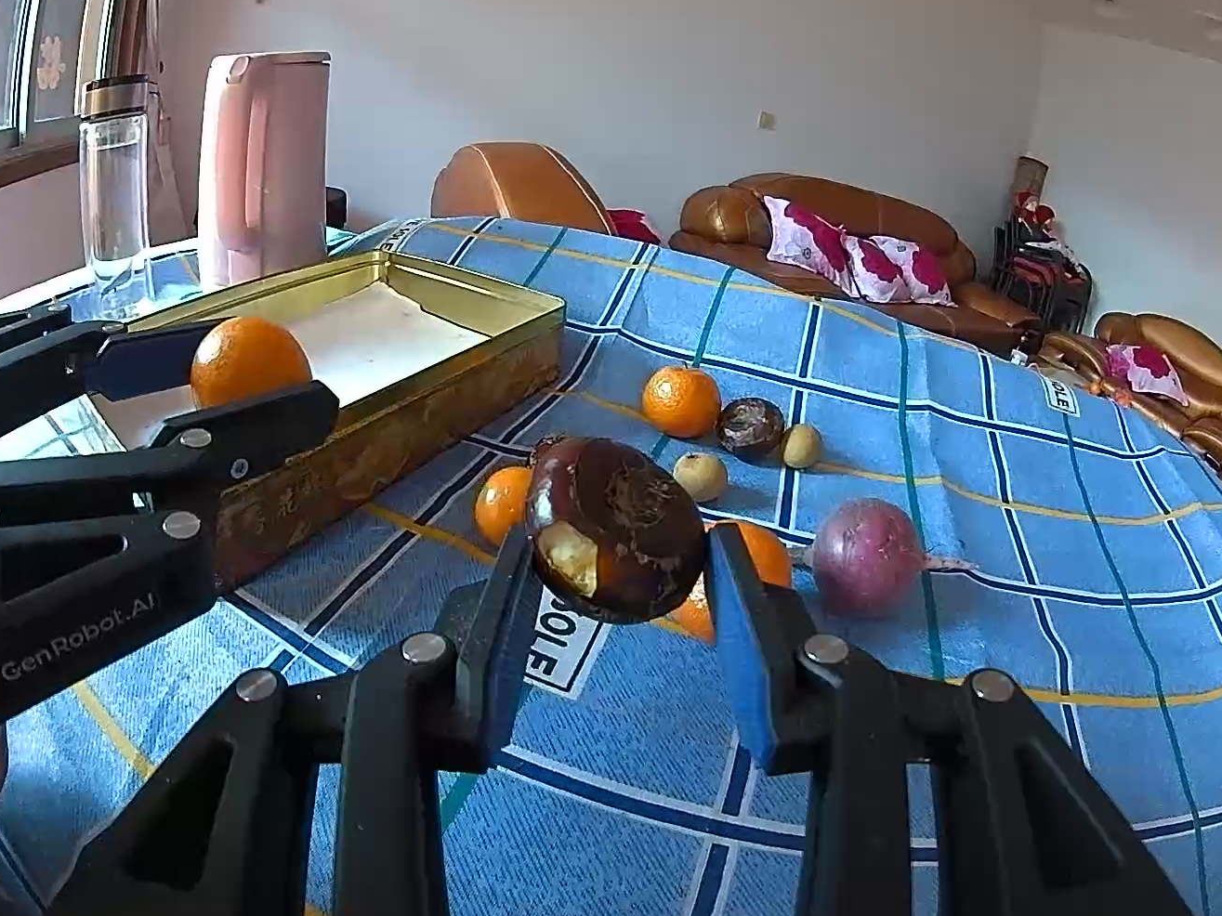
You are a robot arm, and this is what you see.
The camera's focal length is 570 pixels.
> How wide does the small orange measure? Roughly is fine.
48 mm
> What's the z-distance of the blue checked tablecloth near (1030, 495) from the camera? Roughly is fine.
311 mm
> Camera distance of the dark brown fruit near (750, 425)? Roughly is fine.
327 mm
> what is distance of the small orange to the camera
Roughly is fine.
329 mm
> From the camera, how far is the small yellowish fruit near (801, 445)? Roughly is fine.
321 mm
